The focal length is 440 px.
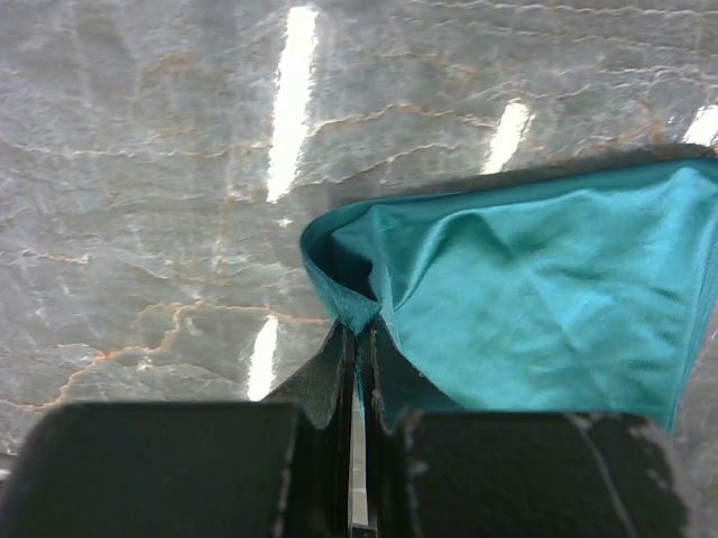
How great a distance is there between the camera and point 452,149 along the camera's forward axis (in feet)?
0.579

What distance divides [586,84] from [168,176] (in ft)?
0.565

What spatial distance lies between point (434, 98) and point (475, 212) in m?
0.049

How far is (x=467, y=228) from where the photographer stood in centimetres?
19.1

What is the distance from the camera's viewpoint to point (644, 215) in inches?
7.18

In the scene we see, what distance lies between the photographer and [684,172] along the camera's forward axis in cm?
17.1

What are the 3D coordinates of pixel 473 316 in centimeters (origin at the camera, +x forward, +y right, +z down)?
(21.9, 5.4, 2.3)

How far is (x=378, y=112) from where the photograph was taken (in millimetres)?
171

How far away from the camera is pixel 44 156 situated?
0.190 meters

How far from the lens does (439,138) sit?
0.574ft

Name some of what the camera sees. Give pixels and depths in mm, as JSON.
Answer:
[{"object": "napkin", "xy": [537, 303], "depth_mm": 212}]

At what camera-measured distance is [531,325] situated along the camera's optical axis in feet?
0.721

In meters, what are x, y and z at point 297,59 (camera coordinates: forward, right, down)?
(0.163, -0.025, -0.079)

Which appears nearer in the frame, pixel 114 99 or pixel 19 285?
pixel 114 99

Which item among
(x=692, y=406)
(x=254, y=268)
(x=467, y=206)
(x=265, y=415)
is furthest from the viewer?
(x=692, y=406)

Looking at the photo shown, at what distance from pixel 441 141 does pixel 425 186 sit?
20mm

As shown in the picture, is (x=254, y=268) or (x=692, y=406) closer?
(x=254, y=268)

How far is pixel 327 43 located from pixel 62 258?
0.169 meters
